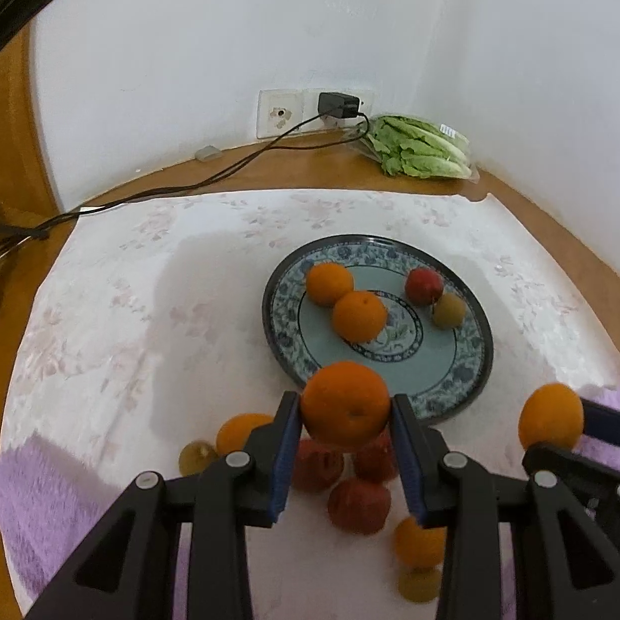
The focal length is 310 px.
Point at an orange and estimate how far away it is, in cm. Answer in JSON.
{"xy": [345, 404], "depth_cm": 10.4}
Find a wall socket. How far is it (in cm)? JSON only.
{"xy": [281, 108], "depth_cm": 41.4}
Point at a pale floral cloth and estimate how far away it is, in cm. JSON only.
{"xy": [142, 350], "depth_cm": 18.1}
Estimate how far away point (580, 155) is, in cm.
39.9
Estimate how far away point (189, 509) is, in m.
0.06
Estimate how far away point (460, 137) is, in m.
0.47
